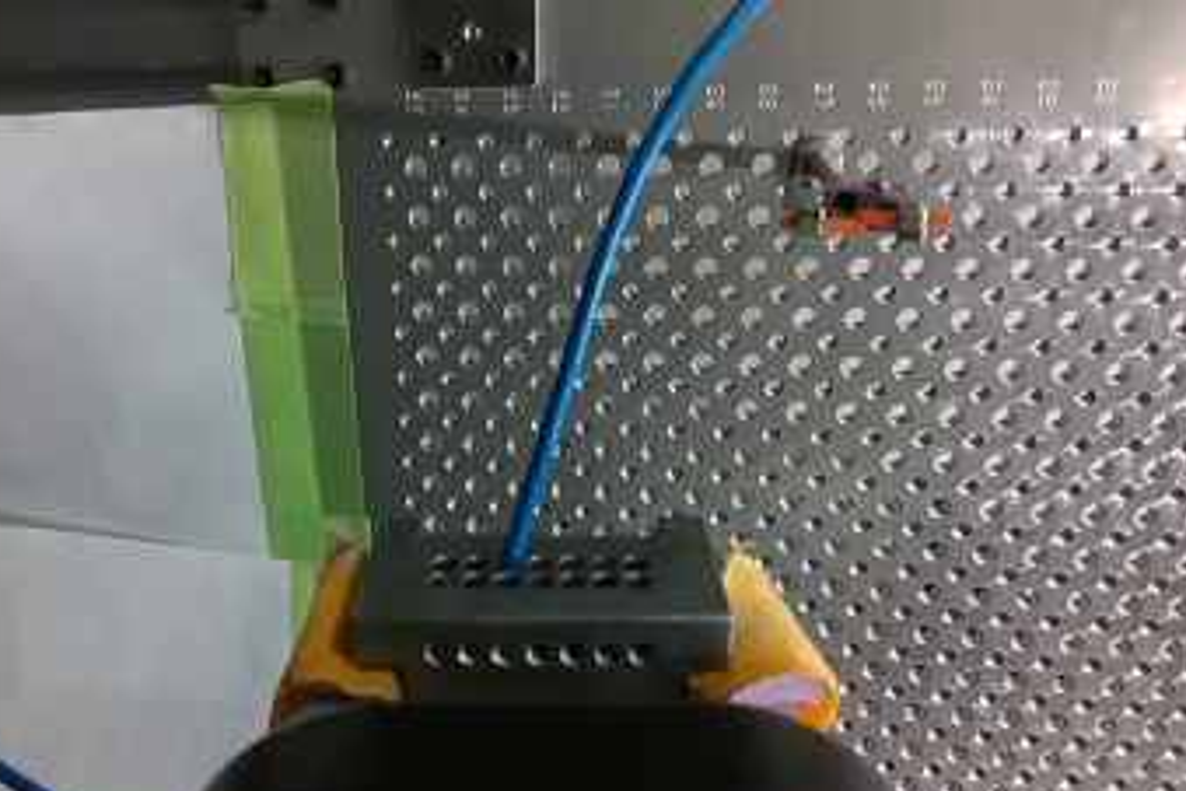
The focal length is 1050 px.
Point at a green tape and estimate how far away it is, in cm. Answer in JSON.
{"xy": [278, 131], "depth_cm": 44.0}
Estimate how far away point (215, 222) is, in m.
0.459
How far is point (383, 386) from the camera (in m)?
0.471
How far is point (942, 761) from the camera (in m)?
0.486
